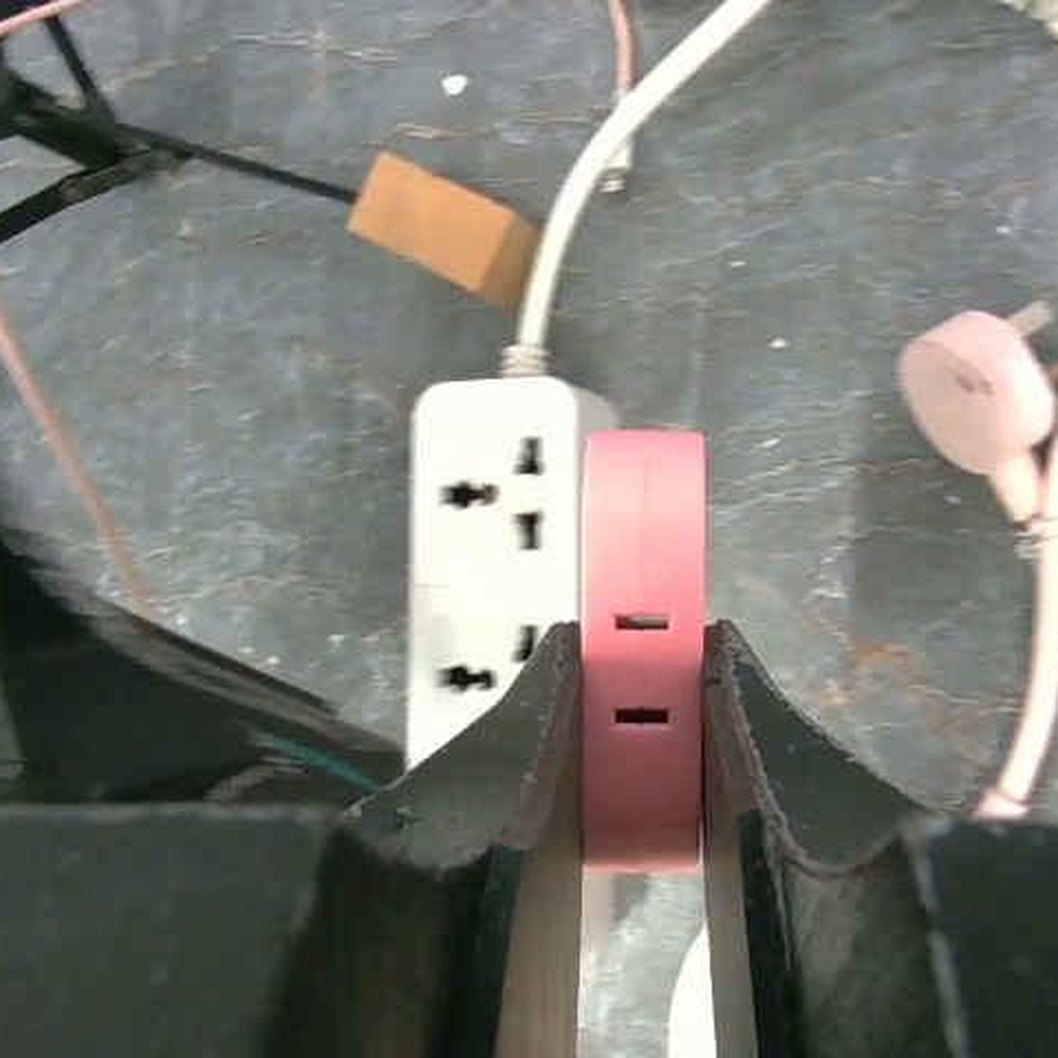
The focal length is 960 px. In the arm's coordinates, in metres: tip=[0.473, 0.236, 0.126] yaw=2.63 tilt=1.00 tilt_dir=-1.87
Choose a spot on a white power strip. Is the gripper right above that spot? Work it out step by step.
White power strip: pixel (501, 428)
Spot straight below the gripper: (780, 624)
Error right in the image ≈ -0.068 m
Error up in the image ≈ 0.052 m
Image right, in the arm's axes = (cos(yaw), sin(yaw)) = (cos(2.63), sin(2.63)) = (-0.872, 0.490)
Image up, in the arm's axes = (-sin(yaw), cos(yaw)) = (-0.490, -0.872)
Move = error right × image right + error up × image up = -0.068 × (-0.872, 0.490) + 0.052 × (-0.490, -0.872) = (0.034, -0.079) m
Goal = tip + move = (0.473, 0.236) + (0.034, -0.079) = (0.507, 0.157) m
Distance to move = √(0.034² + (-0.079)²) = 0.086 m
Lined up (within 0.02 m)? 0.086 ≥ 0.02, so no
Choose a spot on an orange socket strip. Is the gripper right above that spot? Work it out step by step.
Orange socket strip: pixel (644, 463)
Spot straight below the gripper: (780, 624)
Error right in the image ≈ 0.008 m (measured parallel to the ground, though from here the point appears left of the landing spot)
Error up in the image ≈ 0.024 m
Image right, in the arm's axes = (cos(yaw), sin(yaw)) = (cos(2.63), sin(2.63)) = (-0.872, 0.490)
Image up, in the arm's axes = (-sin(yaw), cos(yaw)) = (-0.490, -0.872)
Move = error right × image right + error up × image up = 0.008 × (-0.872, 0.490) + 0.024 × (-0.490, -0.872) = (-0.019, -0.017) m
Goal = tip + move = (0.473, 0.236) + (-0.019, -0.017) = (0.454, 0.219) m
Distance to move = √((-0.019)² + (-0.017)²) = 0.025 m
Lined up (within 0.02 m)? 0.025 ≥ 0.02, so no
